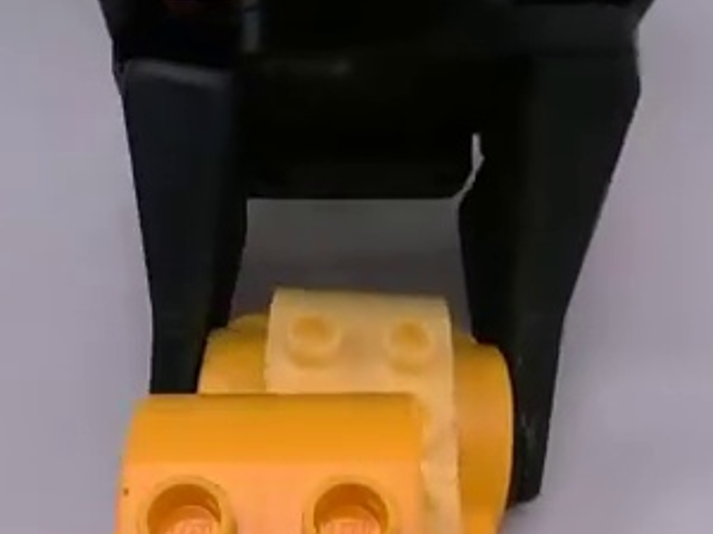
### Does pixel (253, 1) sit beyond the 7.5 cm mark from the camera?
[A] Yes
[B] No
A

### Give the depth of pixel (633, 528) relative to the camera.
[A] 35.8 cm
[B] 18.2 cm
B

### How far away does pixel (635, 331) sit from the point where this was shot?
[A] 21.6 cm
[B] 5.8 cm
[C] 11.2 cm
A

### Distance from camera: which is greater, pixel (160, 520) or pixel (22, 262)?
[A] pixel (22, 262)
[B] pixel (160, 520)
A

